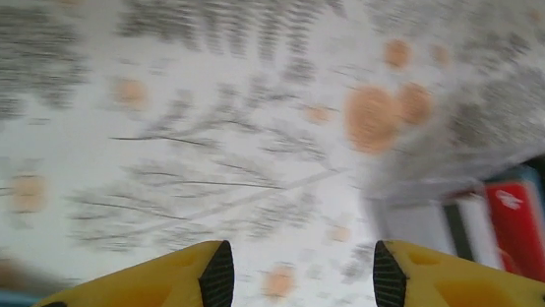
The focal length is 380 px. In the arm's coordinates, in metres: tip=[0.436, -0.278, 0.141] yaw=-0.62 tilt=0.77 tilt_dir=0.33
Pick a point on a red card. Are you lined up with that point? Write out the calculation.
Red card: at (514, 213)
Going straight down, the gripper lands at: (188, 215)
Error right in the image ≈ 0.179 m
Error up in the image ≈ -0.004 m
Image right, in the arm's axes = (cos(yaw), sin(yaw)) = (cos(-0.62), sin(-0.62)) = (0.814, -0.581)
Image up, in the arm's axes = (-sin(yaw), cos(yaw)) = (0.581, 0.814)
Move = error right × image right + error up × image up = 0.179 × (0.814, -0.581) + (-0.004) × (0.581, 0.814) = (0.143, -0.107) m
Target = tip + move = (0.436, -0.278) + (0.143, -0.107) = (0.579, -0.385) m
Length of the move = √(0.143² + (-0.107)²) = 0.179 m
Lined up (within 0.02 m)? 0.179 ≥ 0.02, so no
